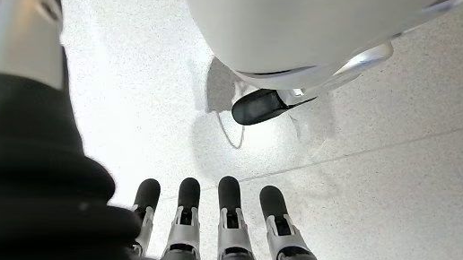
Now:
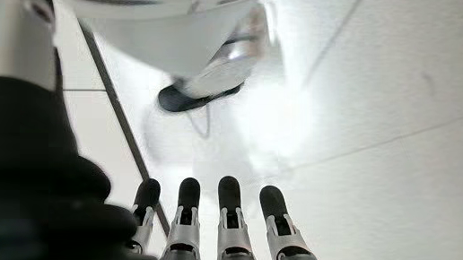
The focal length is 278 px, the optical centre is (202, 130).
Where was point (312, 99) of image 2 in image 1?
[197, 131]
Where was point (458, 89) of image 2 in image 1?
[323, 132]
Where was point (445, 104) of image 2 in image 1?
[312, 145]
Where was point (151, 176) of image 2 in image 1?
hidden
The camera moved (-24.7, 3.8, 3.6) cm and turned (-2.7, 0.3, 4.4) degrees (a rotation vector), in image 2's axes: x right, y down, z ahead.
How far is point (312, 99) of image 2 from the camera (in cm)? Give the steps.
In image 1: (197, 131)
Lens distortion: small
With the camera's turn undone = (197, 131) rotated by (2.7, -0.3, -4.4) degrees = (195, 118)
Disparity in x = 195 - 312 = -117 px
Pixels from centre = 195 - 202 = -7 px
Depth = (focal length * move right - pixels from centre * move ahead) / disparity = (278 * (-24.7) - (-7) * 3.6) / (-117) = (-6866.6 - (-25.2)) / (-117) = -6841.4 / (-117) = 58.5 cm
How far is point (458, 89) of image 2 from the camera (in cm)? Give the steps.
In image 1: (323, 132)
Lens distortion: too large to triangulate
Estimated depth: about 56.3 cm
